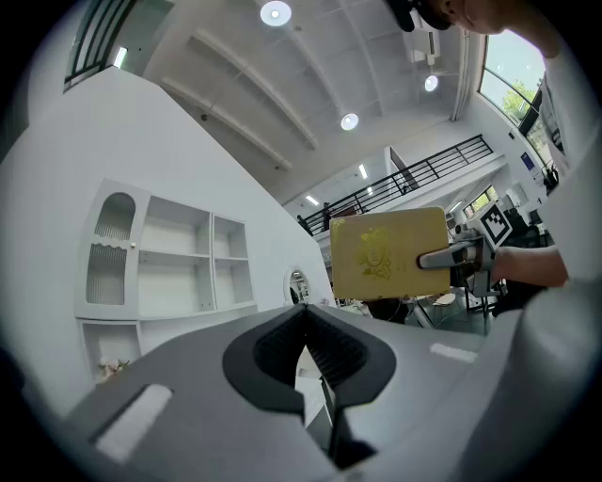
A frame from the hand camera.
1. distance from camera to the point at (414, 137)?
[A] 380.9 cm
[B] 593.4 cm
A
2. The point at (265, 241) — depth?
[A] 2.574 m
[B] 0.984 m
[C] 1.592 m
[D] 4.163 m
C
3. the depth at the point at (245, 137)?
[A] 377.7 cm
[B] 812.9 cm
A
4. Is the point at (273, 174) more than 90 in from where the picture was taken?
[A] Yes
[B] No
A
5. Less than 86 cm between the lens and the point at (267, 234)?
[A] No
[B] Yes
A
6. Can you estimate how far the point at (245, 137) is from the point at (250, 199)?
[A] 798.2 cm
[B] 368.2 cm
B
